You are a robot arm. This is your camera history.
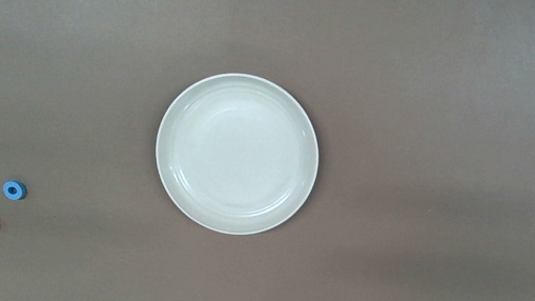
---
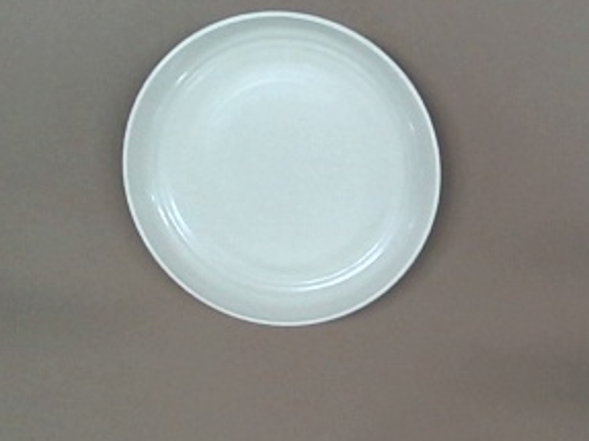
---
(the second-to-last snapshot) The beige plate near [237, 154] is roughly 20.0 centimeters across.
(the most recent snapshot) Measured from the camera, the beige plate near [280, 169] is 51.7 centimeters away.
